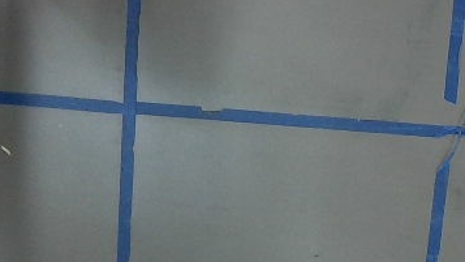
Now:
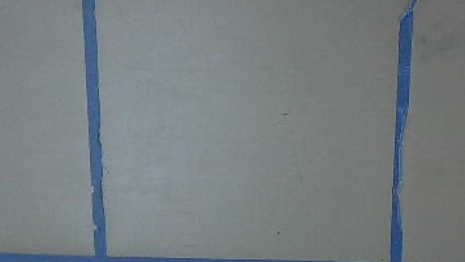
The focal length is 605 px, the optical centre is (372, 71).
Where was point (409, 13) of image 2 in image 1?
[446, 165]
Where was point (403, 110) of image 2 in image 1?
[433, 257]
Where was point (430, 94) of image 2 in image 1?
[461, 244]
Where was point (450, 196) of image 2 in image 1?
out of view
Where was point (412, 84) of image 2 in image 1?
[444, 233]
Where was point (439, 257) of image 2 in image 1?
out of view
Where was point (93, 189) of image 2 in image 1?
out of view
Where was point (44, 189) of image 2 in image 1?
out of view
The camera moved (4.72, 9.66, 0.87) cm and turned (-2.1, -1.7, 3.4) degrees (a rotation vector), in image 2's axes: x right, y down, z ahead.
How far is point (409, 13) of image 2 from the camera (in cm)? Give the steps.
Same point in image 1: (446, 165)
Lens distortion: small
With the camera's turn undone = (446, 165) rotated by (2.1, 1.7, -3.4) degrees = (469, 138)
Disparity in y = 138 − 13 = 125 px
Pixels from centre = 138 − 71 = 67 px
Depth = (focal length × move down − pixels from centre × move ahead) / disparity = (605 × 9.66 − 67 × 0.87) / 125 = (5844.3 − 58.29) / 125 = 5786.01 / 125 = 46.3 cm
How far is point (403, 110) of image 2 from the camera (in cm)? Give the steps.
Same point in image 1: (433, 257)
Lens distortion: small
With the camera's turn undone = (433, 257) rotated by (2.1, 1.7, -3.4) degrees = (461, 229)
Disparity in y = 229 − 110 = 119 px
Pixels from centre = 229 − 71 = 158 px
Depth = (focal length × move down − pixels from centre × move ahead) / disparity = (605 × 9.66 − 158 × 0.87) / 119 = (5844.3 − 137.46) / 119 = 5706.84 / 119 = 48.0 cm
